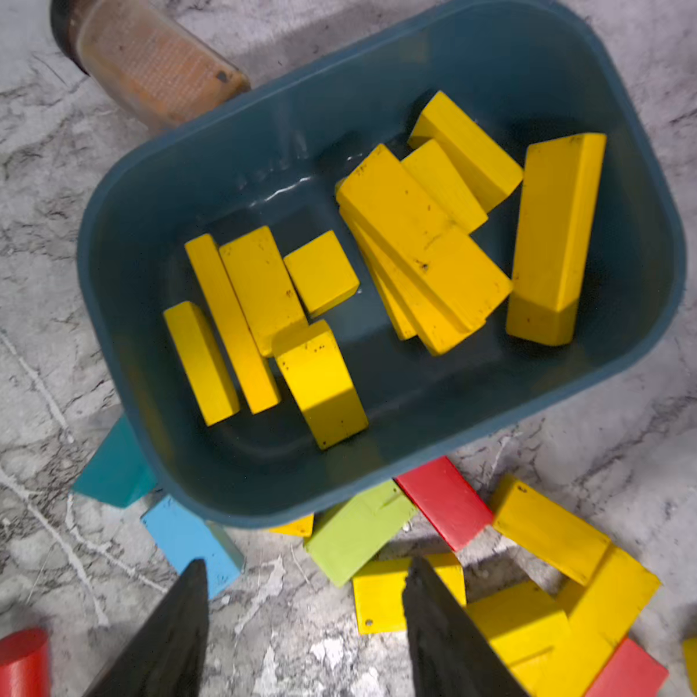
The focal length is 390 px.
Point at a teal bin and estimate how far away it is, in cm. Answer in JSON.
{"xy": [243, 170], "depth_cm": 20.2}
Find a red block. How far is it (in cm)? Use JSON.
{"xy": [436, 487], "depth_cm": 20.6}
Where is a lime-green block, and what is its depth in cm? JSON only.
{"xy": [355, 528], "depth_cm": 20.8}
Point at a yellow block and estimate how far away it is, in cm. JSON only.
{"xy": [564, 163], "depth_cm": 17.1}
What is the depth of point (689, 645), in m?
0.214
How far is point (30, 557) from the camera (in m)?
0.226
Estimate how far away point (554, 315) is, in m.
0.187
